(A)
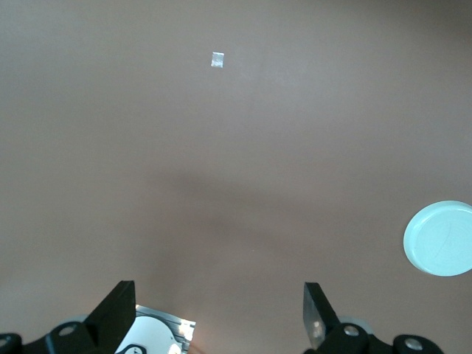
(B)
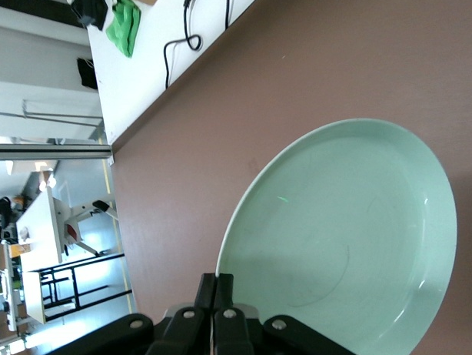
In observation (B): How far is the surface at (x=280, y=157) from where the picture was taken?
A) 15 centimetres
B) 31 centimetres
A) 15 centimetres

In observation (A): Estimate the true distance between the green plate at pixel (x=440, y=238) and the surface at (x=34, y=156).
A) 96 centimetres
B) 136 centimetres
A) 96 centimetres

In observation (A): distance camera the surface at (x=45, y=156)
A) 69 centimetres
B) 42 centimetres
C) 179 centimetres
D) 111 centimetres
A) 69 centimetres

